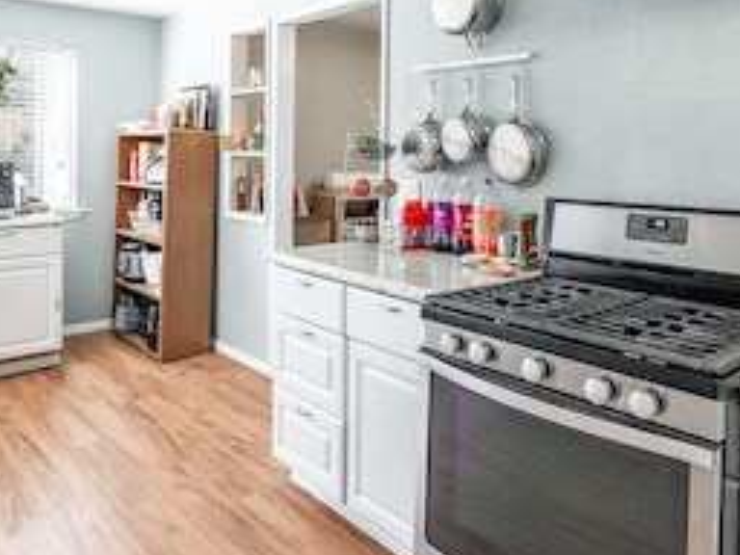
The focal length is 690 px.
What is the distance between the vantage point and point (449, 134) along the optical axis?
2.64 m

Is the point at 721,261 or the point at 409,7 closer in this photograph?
the point at 721,261

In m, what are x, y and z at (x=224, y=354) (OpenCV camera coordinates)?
(-0.91, 0.43, 4.55)

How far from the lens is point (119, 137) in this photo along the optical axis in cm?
490

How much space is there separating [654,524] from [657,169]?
1.08m

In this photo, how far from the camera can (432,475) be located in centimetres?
193

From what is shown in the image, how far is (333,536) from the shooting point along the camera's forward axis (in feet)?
8.40

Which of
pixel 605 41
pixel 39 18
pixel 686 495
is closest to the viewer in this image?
pixel 686 495

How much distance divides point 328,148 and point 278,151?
0.46 meters

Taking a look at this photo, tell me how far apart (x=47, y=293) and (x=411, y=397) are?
2.92m

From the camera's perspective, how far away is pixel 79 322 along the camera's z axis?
5.08 metres

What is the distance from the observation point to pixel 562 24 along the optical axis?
227 centimetres

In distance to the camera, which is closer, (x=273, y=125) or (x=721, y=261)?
(x=721, y=261)

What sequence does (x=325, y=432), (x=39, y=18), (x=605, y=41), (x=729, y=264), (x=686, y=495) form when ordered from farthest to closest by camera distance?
(x=39, y=18), (x=325, y=432), (x=605, y=41), (x=729, y=264), (x=686, y=495)

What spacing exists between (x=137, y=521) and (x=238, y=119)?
8.06 ft

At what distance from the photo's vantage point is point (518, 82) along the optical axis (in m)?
2.45

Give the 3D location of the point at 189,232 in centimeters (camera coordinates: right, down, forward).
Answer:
(-112, -32, 438)

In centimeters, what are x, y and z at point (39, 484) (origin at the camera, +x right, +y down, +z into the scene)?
(-129, 77, 293)

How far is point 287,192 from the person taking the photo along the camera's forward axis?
152 inches

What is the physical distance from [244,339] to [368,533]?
2.09 m

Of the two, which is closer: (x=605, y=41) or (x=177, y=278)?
(x=605, y=41)

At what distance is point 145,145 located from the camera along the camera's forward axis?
15.3 ft

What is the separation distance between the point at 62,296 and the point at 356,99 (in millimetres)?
2234
